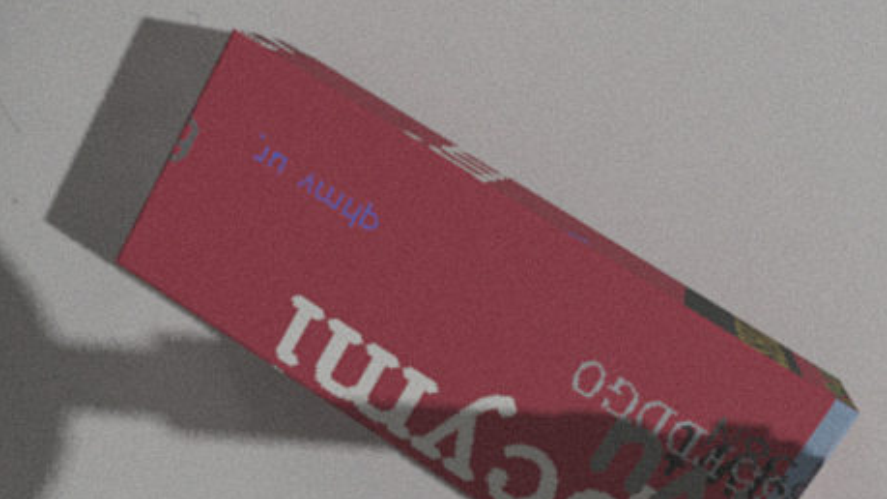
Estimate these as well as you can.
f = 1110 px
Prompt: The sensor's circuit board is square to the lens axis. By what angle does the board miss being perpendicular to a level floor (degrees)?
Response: 76

